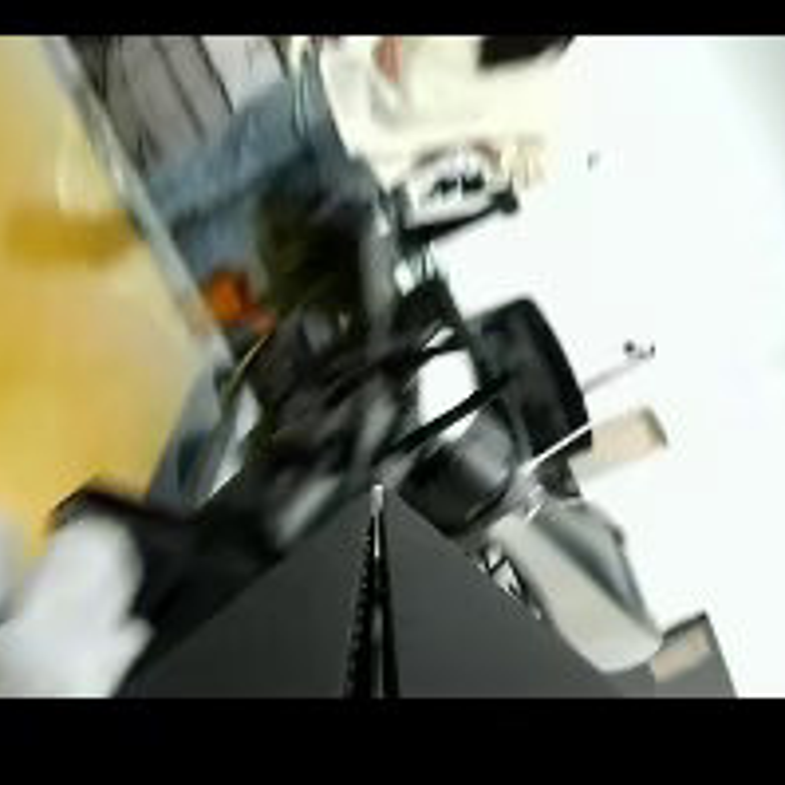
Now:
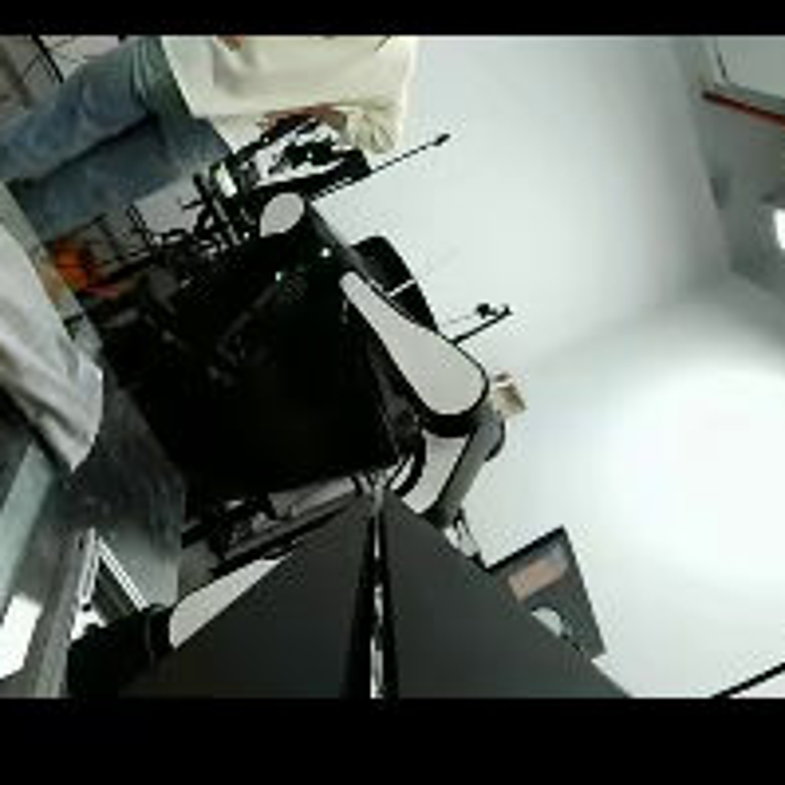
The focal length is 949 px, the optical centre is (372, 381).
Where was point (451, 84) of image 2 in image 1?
[608, 109]
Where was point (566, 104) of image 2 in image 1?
[728, 130]
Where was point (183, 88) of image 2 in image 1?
[340, 127]
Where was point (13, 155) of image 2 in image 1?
[180, 191]
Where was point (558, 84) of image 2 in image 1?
[720, 110]
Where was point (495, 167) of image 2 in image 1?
[648, 193]
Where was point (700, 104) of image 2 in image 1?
out of view
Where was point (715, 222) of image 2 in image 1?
out of view
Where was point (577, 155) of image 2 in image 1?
[737, 183]
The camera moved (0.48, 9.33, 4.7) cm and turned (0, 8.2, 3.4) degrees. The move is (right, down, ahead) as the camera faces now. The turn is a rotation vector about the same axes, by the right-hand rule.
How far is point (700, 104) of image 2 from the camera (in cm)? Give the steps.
Match in image 1: out of view, so can't triangulate
Depth by eye ~ 487.5 cm
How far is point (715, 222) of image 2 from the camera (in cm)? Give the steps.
Match in image 1: out of view, so can't triangulate
Depth by eye ~ 520.5 cm
